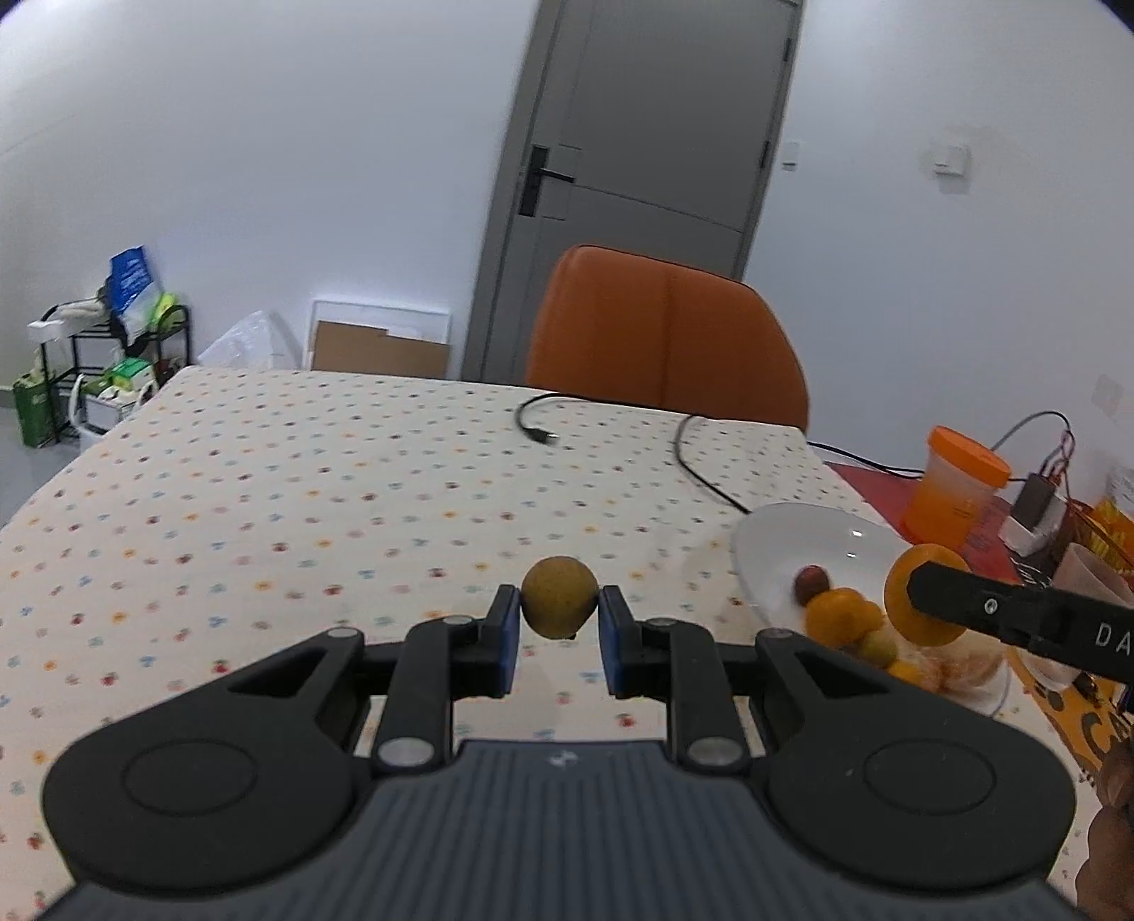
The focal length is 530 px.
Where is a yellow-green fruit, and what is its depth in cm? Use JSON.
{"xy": [560, 589], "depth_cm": 14.3}
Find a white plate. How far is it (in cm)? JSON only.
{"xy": [781, 538], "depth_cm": 32.2}
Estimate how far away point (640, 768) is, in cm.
5.7
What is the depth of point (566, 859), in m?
0.042
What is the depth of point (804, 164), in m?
1.307
